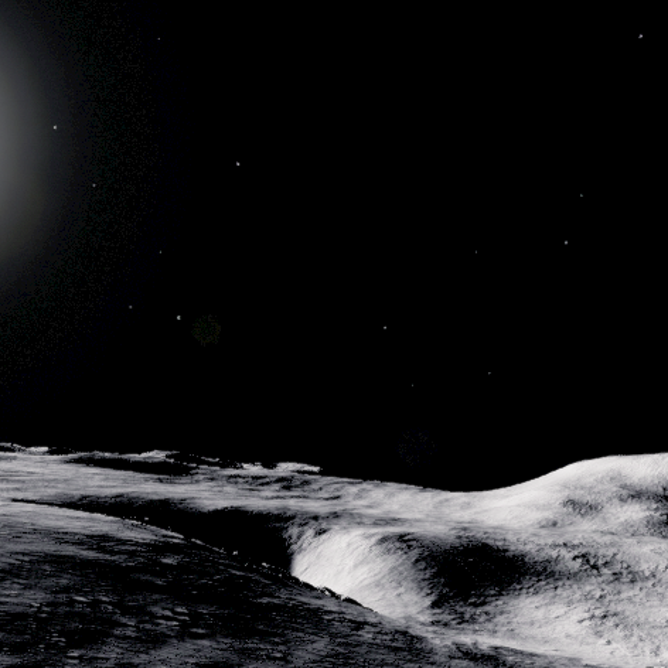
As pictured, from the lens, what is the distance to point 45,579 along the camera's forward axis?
15998 millimetres

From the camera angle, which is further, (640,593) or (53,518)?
(640,593)

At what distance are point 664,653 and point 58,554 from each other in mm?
59959

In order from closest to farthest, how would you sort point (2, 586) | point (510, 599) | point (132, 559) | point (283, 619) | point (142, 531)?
point (2, 586) → point (283, 619) → point (132, 559) → point (142, 531) → point (510, 599)

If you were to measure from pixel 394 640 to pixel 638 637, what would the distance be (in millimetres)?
48519

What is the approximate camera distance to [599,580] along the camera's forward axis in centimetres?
7660

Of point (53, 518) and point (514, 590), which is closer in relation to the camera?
point (53, 518)

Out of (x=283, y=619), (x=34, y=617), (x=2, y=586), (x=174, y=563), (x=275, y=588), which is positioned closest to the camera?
(x=34, y=617)

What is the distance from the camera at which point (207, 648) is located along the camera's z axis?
14340 millimetres

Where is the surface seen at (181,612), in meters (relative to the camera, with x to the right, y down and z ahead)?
(-6.26, 11.55, 16.84)

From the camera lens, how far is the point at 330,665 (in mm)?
16243

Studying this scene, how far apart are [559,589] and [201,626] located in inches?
2984

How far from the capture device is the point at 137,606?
1609 centimetres

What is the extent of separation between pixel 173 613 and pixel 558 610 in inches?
2606

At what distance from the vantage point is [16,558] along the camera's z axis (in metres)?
17.3

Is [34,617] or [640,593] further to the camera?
[640,593]

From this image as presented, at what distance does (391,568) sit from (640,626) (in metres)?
34.8

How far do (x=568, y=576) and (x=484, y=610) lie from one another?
84.4ft

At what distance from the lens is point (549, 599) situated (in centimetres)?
6741

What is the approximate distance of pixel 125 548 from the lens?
23094 mm

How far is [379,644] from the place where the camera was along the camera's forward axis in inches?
812

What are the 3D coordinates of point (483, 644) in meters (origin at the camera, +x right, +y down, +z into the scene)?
(9.84, 21.05, 28.89)

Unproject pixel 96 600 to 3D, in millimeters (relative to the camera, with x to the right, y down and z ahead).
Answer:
(-9056, 10305, 15446)
